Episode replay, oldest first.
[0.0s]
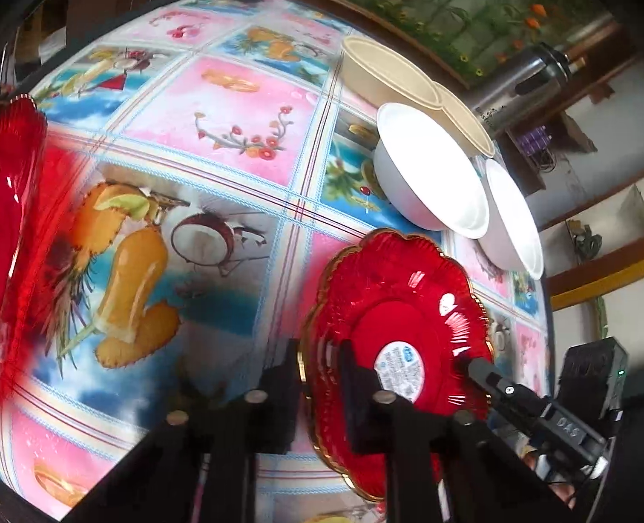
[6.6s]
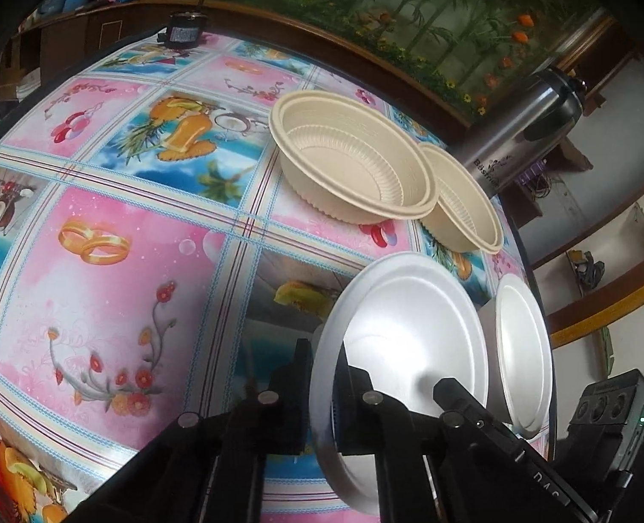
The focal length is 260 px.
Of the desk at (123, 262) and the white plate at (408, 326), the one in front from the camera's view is the desk.
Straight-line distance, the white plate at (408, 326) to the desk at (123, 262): seventeen centimetres.
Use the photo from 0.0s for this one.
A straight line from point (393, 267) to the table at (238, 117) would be fifteen centimetres long.
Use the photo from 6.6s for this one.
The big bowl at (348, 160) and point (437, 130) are forty centimetres apart.
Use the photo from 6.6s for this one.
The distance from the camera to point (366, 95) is thirty-eight centimetres.
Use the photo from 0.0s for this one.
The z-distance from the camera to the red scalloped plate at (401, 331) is sixteen centimetres.
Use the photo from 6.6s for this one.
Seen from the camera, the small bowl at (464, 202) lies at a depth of thirty centimetres.
